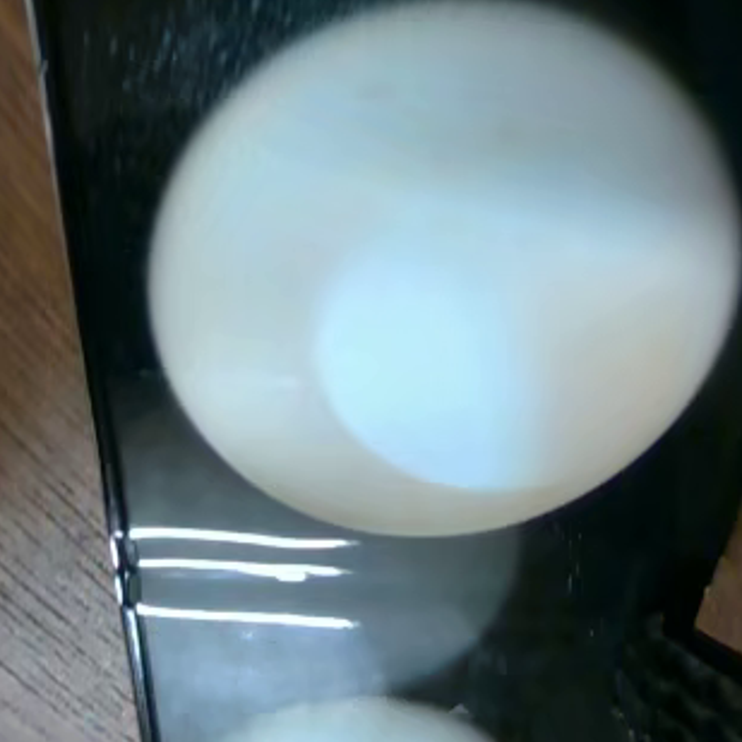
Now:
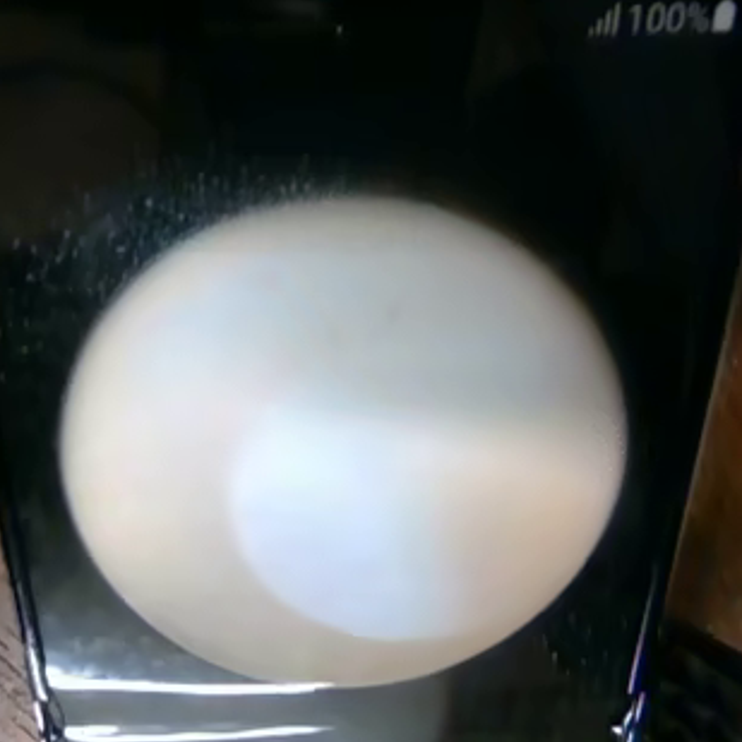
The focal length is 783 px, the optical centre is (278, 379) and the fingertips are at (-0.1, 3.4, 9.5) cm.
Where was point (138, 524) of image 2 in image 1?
[224, 354]
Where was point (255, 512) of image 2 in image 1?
[342, 344]
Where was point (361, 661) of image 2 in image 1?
[440, 510]
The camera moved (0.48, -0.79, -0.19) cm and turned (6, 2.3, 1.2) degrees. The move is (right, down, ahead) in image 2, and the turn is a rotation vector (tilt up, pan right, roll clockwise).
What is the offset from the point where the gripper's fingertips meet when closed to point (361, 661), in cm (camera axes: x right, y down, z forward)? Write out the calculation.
In image 1: (440, 510)
Lens distortion: small
Corrected for the turn = (440, 510) rotated by (-6, -2.3, -1.2) degrees = (414, 592)
Shift in y = 592 - 661 = -69 px
Pixels from centre = 592 - 379 = 213 px
Depth = (focal length * move down - pixels from centre * move ahead) / shift = (783 * (-0.79) - 213 * (-0.19)) / (-69) = (-618.57 - (-40.47)) / (-69) = -578.1 / (-69) = 8.4 cm
Right of the camera = (x - centre x) * depth / focal length = (361 - 278) * 8.4 / 783 = 0.9 cm
Down from the camera = (y - centre y) * depth / focal length = (661 - 379) * 8.4 / 783 = 3.0 cm
From the fingertips = (right, down, depth) - fingertips = (0.9, 3.0, 8.4) - (-0.1, 3.4, 9.5) = (1.0, -0.4, -1.1) cm
Is that point where the fingertips would close? yes
